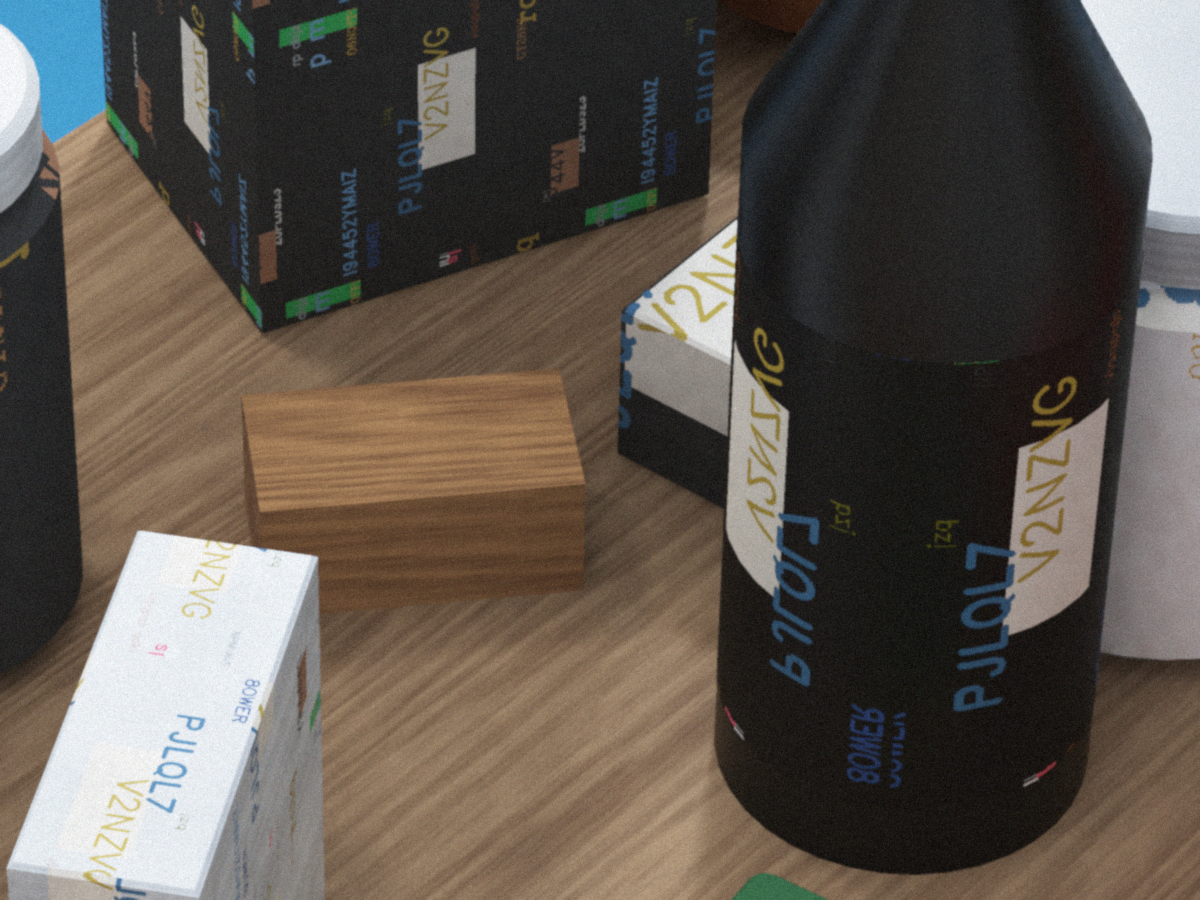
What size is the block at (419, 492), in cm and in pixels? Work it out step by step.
True span ≈ 5.9 cm
Endpoints: (246, 507), (583, 479)
Span in the image = √((583 − 246)² + (507 − 479)²) = 338 px
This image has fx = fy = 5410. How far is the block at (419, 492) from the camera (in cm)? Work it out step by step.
Depth = focal length × true span / span in the image = 5410 × 5.9 / 338 = 94.4 cm
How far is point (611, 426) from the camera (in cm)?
98.2
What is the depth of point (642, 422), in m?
0.97
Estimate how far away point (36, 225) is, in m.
0.87
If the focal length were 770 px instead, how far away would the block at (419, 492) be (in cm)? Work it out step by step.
Depth = focal length × true span / span in the image = 770 × 5.9 / 338 = 13.4 cm
